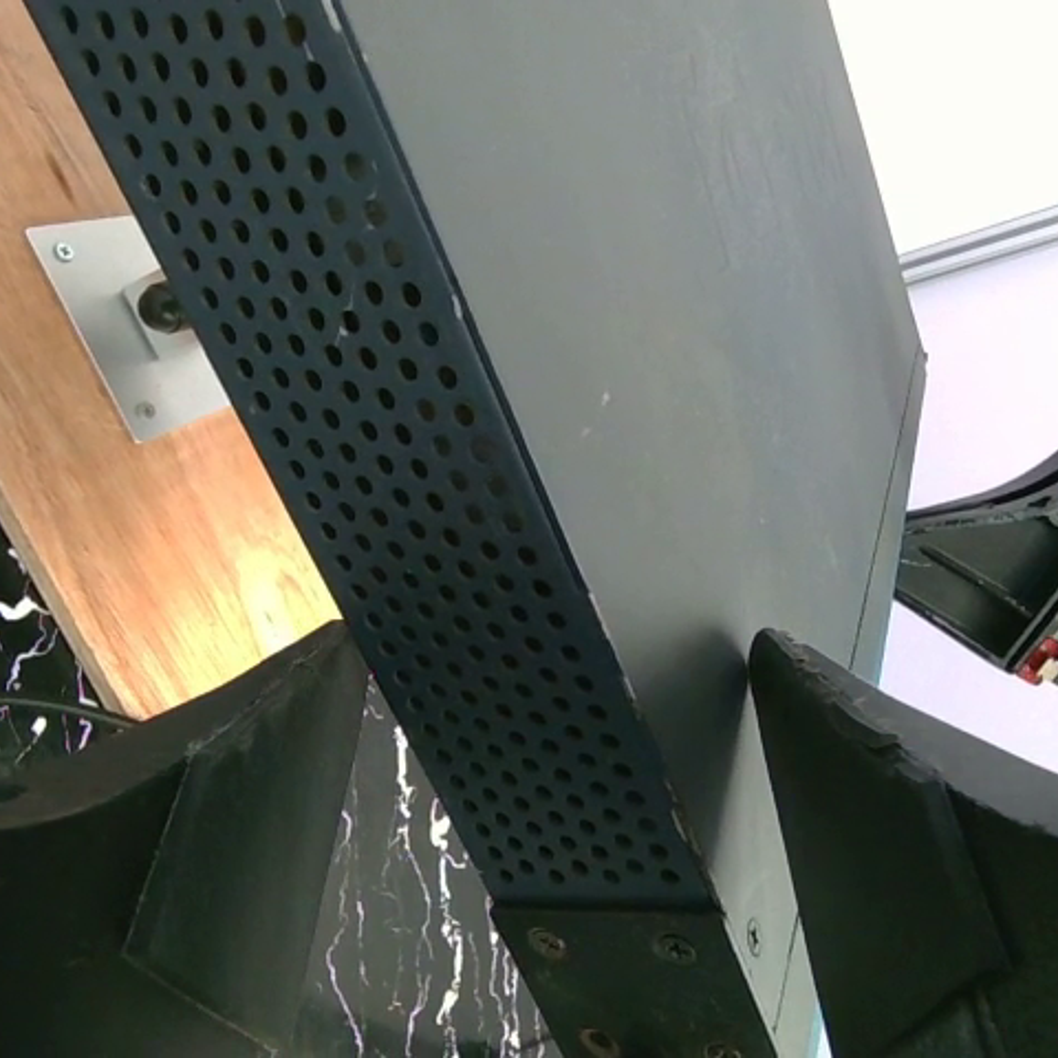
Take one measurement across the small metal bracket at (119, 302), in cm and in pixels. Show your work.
True size ≈ 9.8 cm
Edge pixels: (79, 224), (182, 423)
Size in the image = sqrt((182 - 79)^2 + (423 - 224)^2) = 224 px
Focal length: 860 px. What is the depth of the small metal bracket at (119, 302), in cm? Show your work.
Distance = focal length * true size / size in the image = 860 * 9.8 / 224 = 37.6 cm
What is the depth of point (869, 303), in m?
0.354
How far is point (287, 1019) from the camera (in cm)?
10.9
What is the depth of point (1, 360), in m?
0.345
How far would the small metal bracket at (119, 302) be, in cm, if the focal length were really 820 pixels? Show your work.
Distance = focal length * true size / size in the image = 820 * 9.8 / 224 = 35.9 cm
